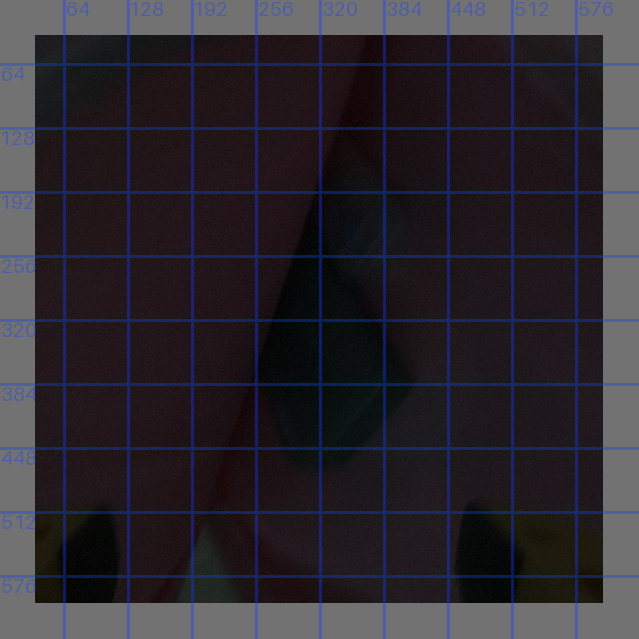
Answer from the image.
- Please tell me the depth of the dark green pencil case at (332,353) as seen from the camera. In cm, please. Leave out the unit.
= 25.9
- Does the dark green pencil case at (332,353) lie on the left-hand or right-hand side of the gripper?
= right
